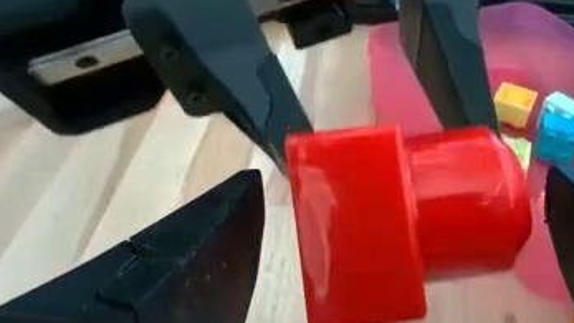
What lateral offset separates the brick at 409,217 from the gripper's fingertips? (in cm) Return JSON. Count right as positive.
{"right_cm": -0.4}

